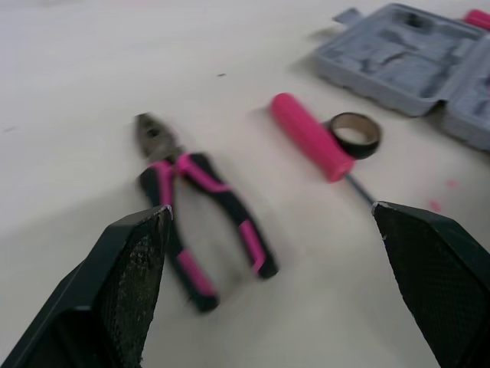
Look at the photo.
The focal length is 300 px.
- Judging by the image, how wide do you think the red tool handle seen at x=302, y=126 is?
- 2.2 centimetres
